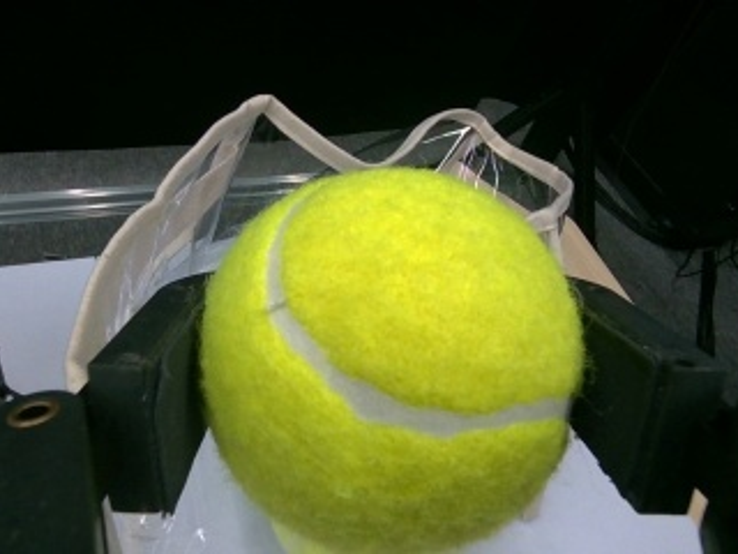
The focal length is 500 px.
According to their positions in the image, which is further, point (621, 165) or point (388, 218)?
point (621, 165)

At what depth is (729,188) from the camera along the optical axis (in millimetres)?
1339

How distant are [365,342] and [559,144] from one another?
1.563m

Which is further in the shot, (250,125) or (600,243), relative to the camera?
(600,243)

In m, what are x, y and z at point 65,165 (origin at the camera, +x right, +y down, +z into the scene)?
(-0.789, -0.291, 1.251)

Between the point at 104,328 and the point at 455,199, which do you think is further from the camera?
the point at 104,328

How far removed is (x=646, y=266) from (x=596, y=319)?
156.8 cm

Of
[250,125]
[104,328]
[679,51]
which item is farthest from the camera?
[679,51]

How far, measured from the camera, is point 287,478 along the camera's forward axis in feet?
0.229

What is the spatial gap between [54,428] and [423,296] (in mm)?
49

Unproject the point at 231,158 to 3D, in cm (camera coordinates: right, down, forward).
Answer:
(-7.3, -6.3, 26.3)

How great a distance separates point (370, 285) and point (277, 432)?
0.079ft

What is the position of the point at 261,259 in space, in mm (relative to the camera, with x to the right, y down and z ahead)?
(-16, -3, 75)

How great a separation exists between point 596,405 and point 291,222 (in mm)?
57

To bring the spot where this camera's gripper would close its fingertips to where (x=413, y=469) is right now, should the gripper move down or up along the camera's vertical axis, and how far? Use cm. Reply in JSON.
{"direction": "down", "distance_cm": 1.9}

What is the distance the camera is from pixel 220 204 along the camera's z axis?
280 millimetres

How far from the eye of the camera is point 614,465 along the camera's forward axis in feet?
0.260

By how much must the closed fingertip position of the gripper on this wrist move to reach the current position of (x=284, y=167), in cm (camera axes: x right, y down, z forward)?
(-23.0, -30.2, 123.1)

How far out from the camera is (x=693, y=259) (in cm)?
151.6

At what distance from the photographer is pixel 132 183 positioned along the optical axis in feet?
4.129

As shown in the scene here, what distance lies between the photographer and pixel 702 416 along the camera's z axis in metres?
0.071

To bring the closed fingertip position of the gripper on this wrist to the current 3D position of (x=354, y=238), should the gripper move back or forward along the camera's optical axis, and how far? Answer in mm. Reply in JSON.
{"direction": "back", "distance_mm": 39}

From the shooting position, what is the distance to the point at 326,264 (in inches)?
2.82

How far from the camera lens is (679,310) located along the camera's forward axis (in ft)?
4.542

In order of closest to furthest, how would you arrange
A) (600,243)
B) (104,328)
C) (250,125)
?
1. (104,328)
2. (250,125)
3. (600,243)

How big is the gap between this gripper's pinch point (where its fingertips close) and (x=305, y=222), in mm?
40

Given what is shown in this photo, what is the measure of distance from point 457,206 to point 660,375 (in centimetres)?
3.7
